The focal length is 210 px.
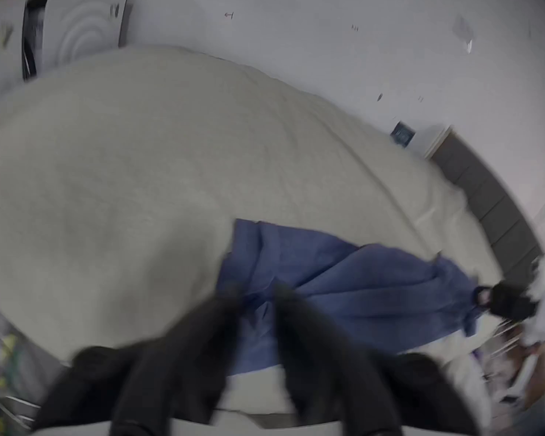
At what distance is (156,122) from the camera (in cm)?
30.5

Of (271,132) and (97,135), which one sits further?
(271,132)

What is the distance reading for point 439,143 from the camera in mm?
1139

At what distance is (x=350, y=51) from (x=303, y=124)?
2.510ft

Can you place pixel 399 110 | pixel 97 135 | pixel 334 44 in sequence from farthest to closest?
pixel 399 110, pixel 334 44, pixel 97 135

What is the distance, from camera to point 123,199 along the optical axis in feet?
0.65

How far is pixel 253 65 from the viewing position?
0.93 metres

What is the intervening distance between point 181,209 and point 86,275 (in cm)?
12.9

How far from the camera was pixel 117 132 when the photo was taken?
0.827 feet

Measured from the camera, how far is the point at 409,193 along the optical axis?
1.895ft

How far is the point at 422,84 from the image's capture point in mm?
899

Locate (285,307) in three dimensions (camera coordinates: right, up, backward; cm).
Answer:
(0.6, -3.8, -8.3)

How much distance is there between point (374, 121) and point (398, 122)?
182 mm

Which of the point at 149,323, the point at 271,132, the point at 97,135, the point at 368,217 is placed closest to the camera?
the point at 149,323

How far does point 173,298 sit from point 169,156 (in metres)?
0.20

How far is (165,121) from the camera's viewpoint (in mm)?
315

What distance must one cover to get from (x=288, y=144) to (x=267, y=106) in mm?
207

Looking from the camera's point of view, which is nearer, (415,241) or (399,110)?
(415,241)

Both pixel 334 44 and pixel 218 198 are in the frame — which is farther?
pixel 334 44

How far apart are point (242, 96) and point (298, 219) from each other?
1.413 feet

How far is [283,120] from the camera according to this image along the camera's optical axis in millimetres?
512

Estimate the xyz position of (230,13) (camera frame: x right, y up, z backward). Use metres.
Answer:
(-0.203, 1.052, -0.704)

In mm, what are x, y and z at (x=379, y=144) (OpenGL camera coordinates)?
(485, 318, -819)
